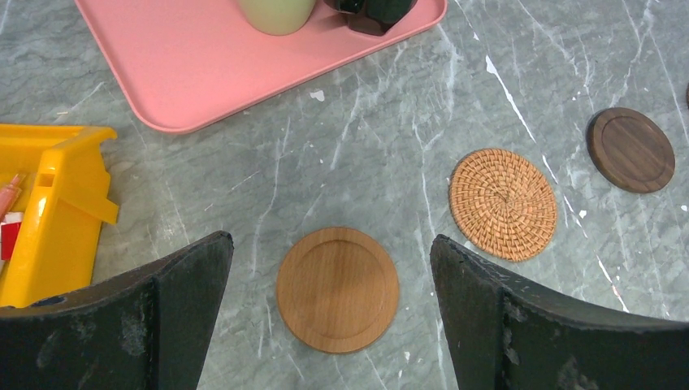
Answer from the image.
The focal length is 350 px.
[request] Of the smooth wood coaster at pixel (338, 284) and the yellow bin, which lies nearer to the camera? Tell me briefly.
[reply] That's the yellow bin.
